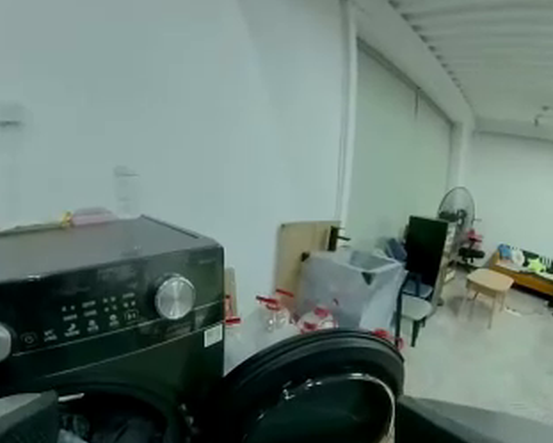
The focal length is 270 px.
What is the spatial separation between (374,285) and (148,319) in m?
1.380

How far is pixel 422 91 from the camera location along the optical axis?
3.415m

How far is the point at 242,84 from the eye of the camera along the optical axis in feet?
4.439

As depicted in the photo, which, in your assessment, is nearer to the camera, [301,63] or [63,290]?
[63,290]

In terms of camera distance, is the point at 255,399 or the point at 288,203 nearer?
the point at 255,399

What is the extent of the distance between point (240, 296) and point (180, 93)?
1.111 metres

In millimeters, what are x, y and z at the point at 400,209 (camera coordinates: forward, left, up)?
(3190, -1474, 174)

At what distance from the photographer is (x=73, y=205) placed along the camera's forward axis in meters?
0.882

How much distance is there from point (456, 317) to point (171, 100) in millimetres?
3621

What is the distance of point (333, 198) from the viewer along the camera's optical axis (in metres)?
2.002

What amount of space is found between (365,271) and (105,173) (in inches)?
54.28

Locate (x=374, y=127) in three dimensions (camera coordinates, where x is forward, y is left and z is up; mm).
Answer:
(2580, -939, 904)

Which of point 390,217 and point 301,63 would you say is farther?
point 390,217

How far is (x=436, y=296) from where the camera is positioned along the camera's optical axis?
107.49 inches

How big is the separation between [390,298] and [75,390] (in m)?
1.808

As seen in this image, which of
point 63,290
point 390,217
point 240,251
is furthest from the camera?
point 390,217

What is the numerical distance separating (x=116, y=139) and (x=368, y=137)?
2.184 m

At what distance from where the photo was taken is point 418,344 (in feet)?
7.500

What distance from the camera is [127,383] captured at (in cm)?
30.9

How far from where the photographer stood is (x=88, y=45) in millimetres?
833

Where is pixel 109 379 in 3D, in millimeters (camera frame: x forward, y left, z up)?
(287, 232, -221)

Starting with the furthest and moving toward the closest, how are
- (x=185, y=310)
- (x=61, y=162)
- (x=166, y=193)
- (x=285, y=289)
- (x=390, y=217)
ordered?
1. (x=390, y=217)
2. (x=285, y=289)
3. (x=166, y=193)
4. (x=61, y=162)
5. (x=185, y=310)

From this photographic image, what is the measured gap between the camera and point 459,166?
14.630 ft
